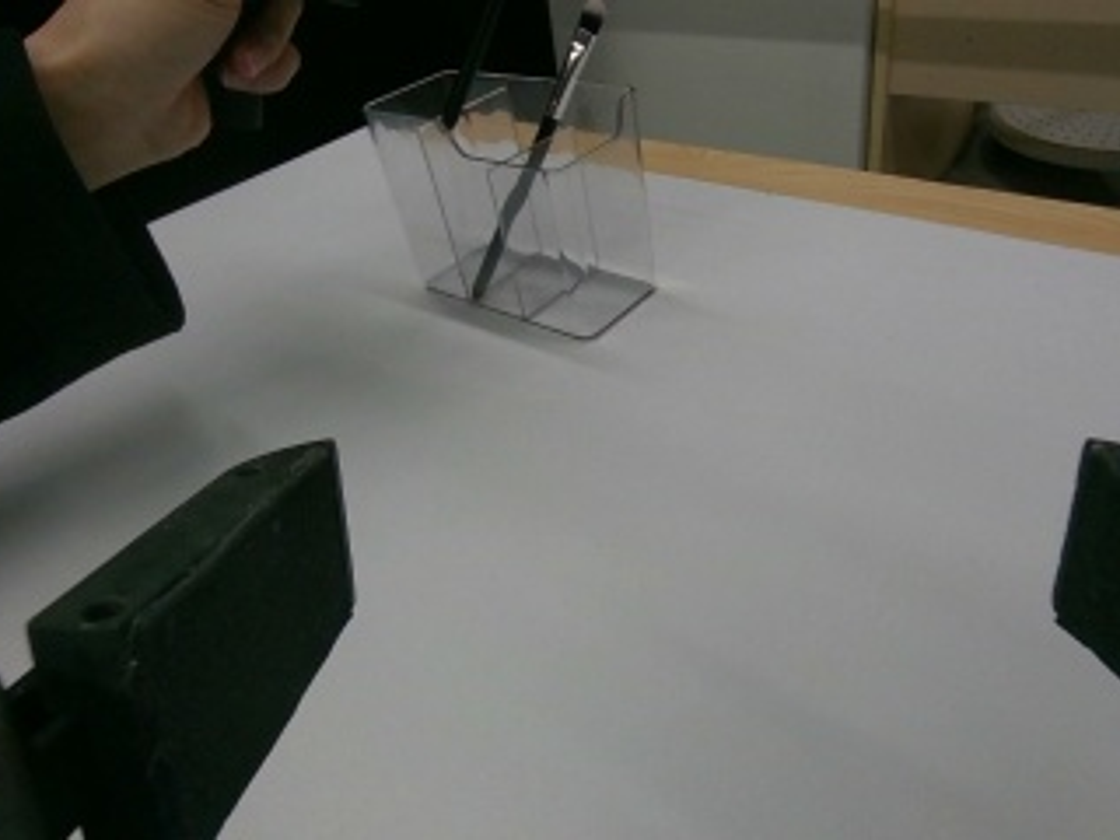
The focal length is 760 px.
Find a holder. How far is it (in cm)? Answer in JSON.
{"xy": [568, 281], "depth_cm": 34.5}
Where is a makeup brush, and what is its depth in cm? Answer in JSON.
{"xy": [565, 85], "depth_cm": 34.9}
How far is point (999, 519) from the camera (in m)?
0.253
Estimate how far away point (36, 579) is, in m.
0.286
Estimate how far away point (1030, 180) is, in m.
1.761
